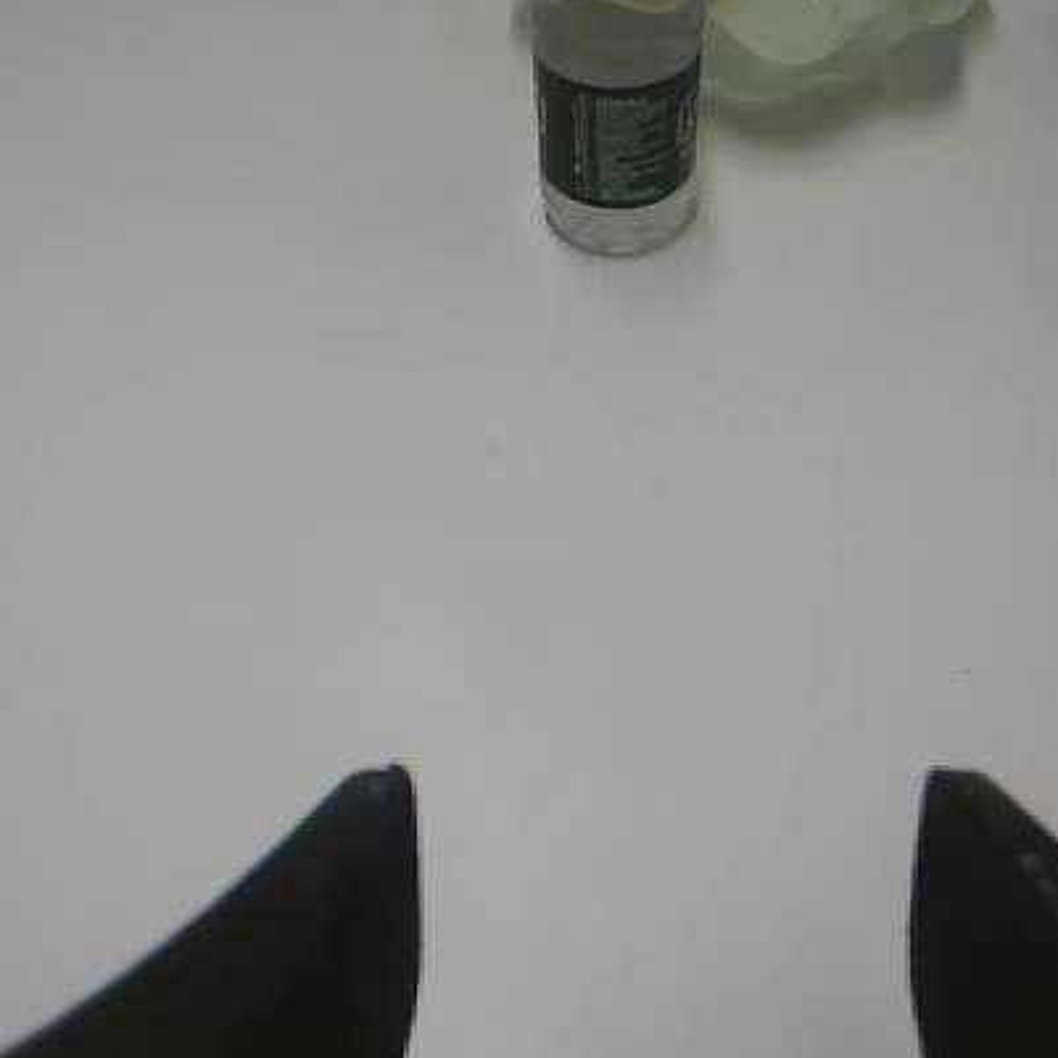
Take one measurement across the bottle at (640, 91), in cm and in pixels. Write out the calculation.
True span ≈ 5.5 cm
Endpoints: (536, 91), (697, 91)
Apparent span = 697 - 536 = 161 px
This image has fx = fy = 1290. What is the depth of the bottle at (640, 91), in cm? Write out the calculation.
Depth = focal length · true span / apparent span = 1290 · 5.5 / 161 = 44.1 cm
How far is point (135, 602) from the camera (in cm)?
39.8
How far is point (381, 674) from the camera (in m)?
0.39
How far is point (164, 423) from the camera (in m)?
0.44
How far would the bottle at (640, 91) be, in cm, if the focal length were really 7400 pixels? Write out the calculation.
Depth = focal length · true span / apparent span = 7400 · 5.5 / 161 = 252.8 cm
